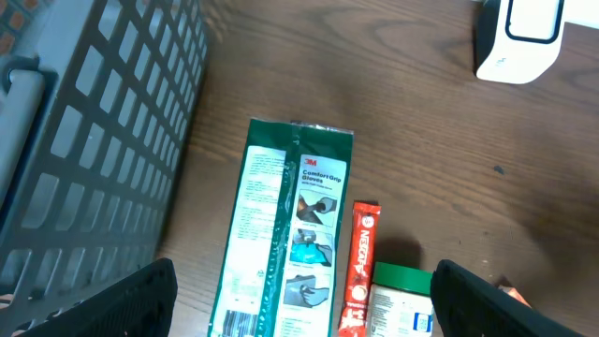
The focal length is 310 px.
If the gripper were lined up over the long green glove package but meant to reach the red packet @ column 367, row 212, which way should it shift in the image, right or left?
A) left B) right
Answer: B
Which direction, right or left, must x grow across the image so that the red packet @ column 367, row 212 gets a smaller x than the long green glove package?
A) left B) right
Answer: A
